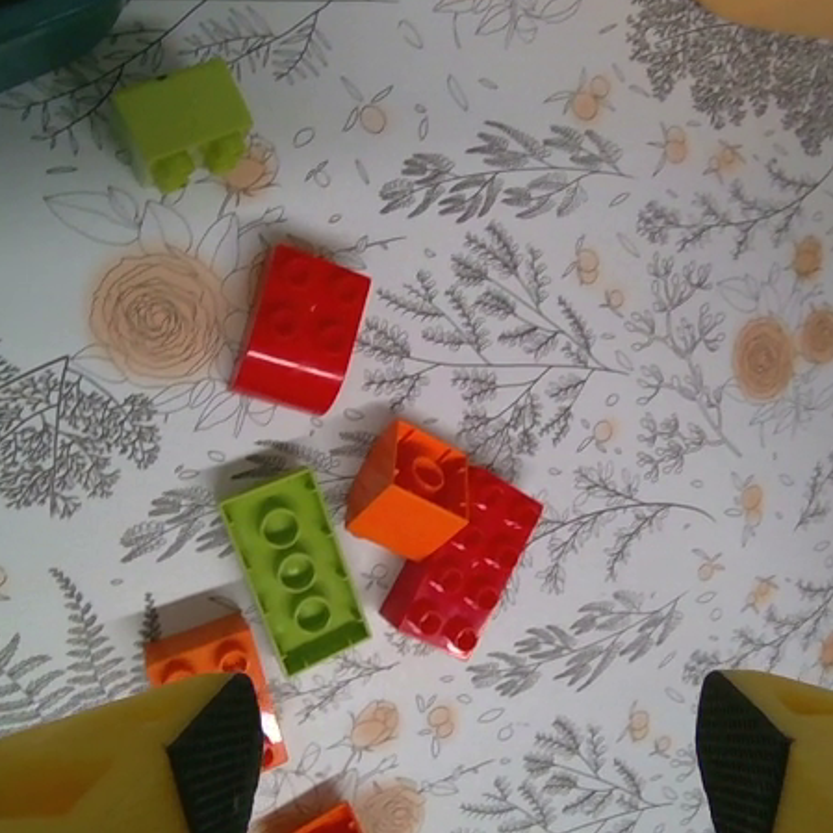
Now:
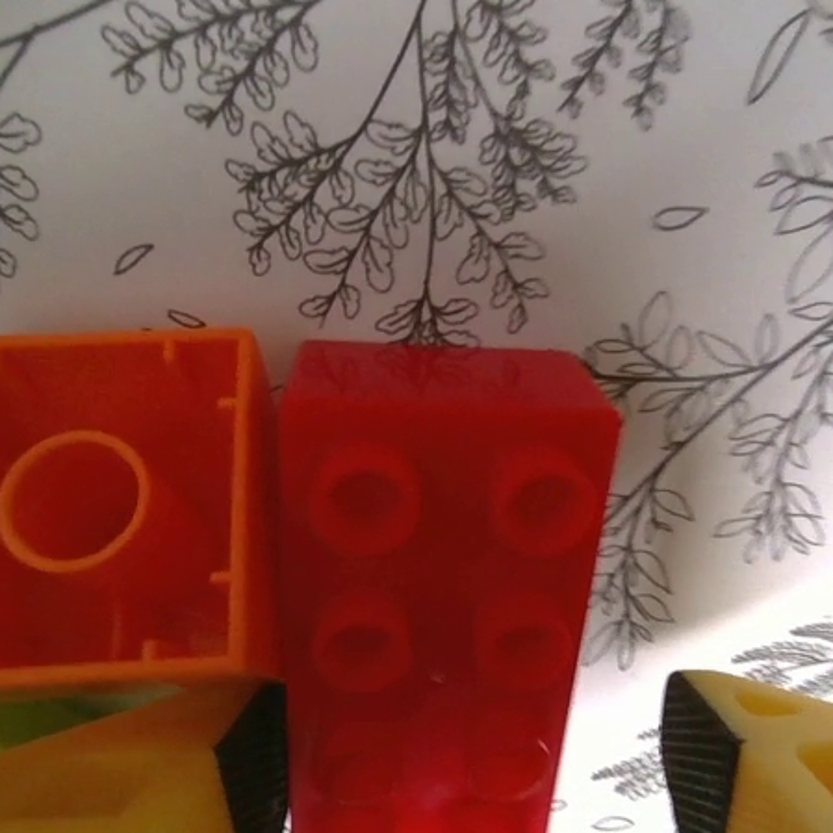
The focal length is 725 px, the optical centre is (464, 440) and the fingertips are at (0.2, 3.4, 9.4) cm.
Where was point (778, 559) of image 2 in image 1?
[549, 593]
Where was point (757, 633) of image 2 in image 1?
[535, 621]
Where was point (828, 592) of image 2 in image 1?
[559, 614]
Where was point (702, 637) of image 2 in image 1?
[520, 616]
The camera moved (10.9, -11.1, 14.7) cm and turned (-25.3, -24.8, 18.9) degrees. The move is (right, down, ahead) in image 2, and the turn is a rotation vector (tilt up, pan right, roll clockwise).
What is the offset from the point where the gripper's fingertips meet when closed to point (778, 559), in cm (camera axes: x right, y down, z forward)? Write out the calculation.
Same point in image 1: (549, 593)
Lens distortion: small
With the camera's turn undone = (549, 593) rotated by (25.3, 24.8, -18.9) degrees = (910, 162)
Disparity in y = 162 - 559 = -397 px
Pixels from centre = 162 - 440 = -278 px
Depth = (focal length × move down - pixels from centre × move ahead) / disparity = (725 × (-11.1) - (-278) × 14.7) / (-397) = (-8047.5 - (-4086.6)) / (-397) = -3960.9 / (-397) = 10.0 cm
Right of the camera = (x - centre x) × depth / focal length = (778 - 464) × 10.0 / 725 = 4.3 cm
Down from the camera = (y - centre y) × depth / focal length = (559 - 440) × 10.0 / 725 = 1.6 cm
From the fingertips = (right, down, depth) - fingertips = (4.3, 1.6, 10.0) - (0.2, 3.4, 9.4) = (4.1, -1.8, 0.6) cm
Between the fingers? maybe
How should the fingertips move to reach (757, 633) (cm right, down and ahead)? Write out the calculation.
Same point in image 1: (535, 621)
Lens distortion: small
With the camera's turn undone = (535, 621) rotated by (25.3, 24.8, -18.9) degrees = (897, 201)
Disparity in y = 201 - 633 = -432 px
Pixels from centre = 201 - 440 = -239 px
Depth = (focal length × move down - pixels from centre × move ahead) / disparity = (725 × (-11.1) - (-239) × 14.7) / (-432) = (-8047.5 - (-3513.3)) / (-432) = -4534.2 / (-432) = 10.5 cm
Right of the camera = (x - centre x) × depth / focal length = (757 - 464) × 10.5 / 725 = 4.2 cm
Down from the camera = (y - centre y) × depth / focal length = (633 - 440) × 10.5 / 725 = 2.8 cm
From the fingertips = (right, down, depth) - fingertips = (4.2, 2.8, 10.5) - (0.2, 3.4, 9.4) = (4.0, -0.6, 1.1) cm
Between the fingers? maybe
